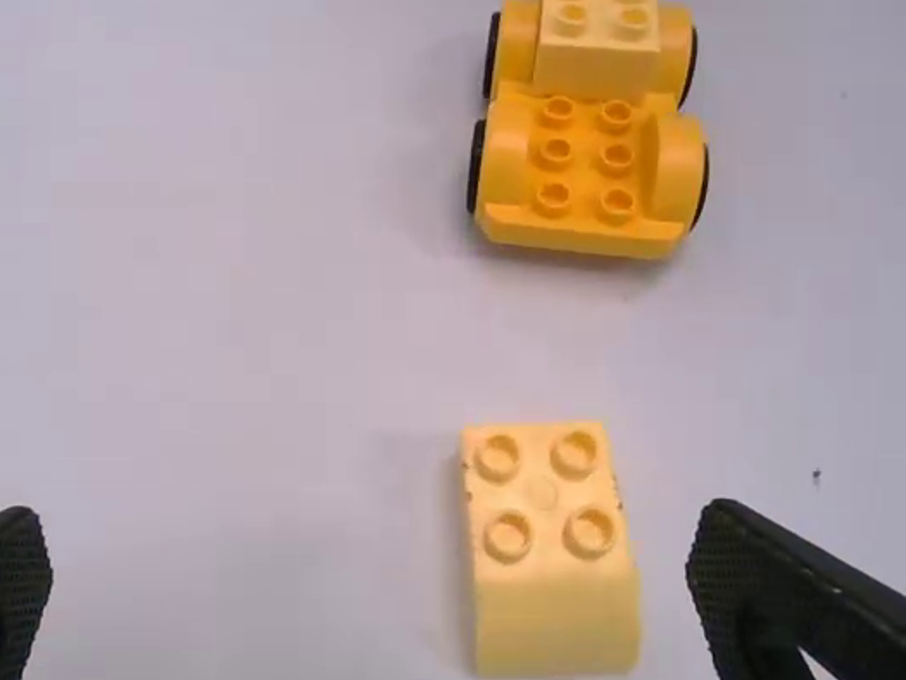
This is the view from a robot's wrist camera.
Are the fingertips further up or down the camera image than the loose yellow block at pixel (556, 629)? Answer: up
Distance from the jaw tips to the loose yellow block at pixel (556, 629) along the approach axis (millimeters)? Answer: 20
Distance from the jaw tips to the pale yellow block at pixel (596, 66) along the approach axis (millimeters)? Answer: 125
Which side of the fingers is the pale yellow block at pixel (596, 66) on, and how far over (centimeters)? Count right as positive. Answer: +6.3
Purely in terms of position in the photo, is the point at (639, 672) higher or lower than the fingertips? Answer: lower
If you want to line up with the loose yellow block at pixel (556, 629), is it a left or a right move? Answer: right
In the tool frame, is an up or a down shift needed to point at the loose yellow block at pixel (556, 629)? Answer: down
